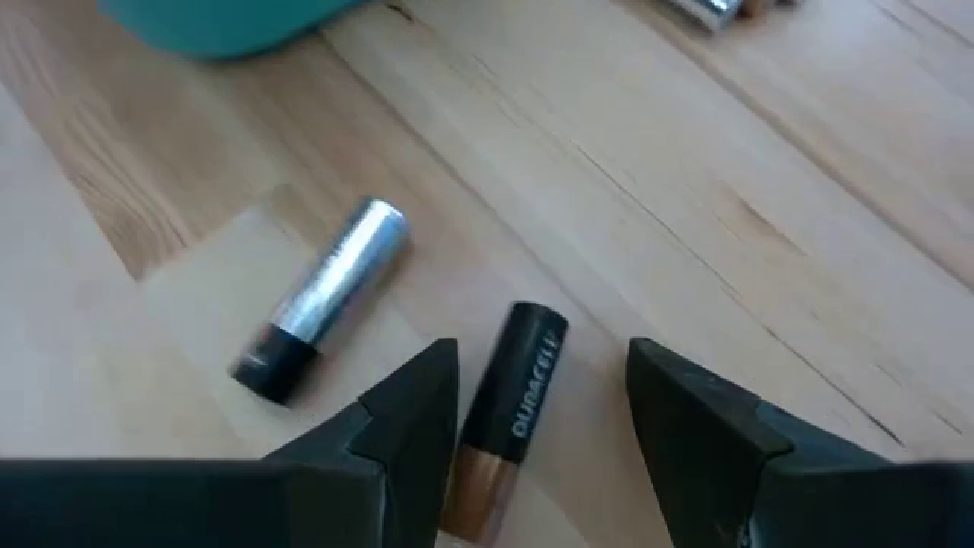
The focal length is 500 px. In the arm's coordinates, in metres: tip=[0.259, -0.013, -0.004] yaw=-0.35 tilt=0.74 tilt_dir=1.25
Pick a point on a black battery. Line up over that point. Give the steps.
Black battery: at (510, 404)
Where the gripper would land: (540, 360)
Offset right in the image ≈ -0.007 m
Offset up in the image ≈ -0.010 m
Image right, in the arm's axes = (cos(yaw), sin(yaw)) = (cos(-0.35), sin(-0.35)) = (0.939, -0.343)
Image up, in the arm's axes = (-sin(yaw), cos(yaw)) = (0.343, 0.939)
Move = offset right × image right + offset up × image up = -0.007 × (0.939, -0.343) + (-0.010) × (0.343, 0.939) = (-0.010, -0.007) m
Goal = tip + move = (0.259, -0.013) + (-0.010, -0.007) = (0.249, -0.020) m
Distance to move = √((-0.010)² + (-0.007)²) = 0.012 m
Lined up already (within 0.02 m)? 0.012 < 0.02, so yes
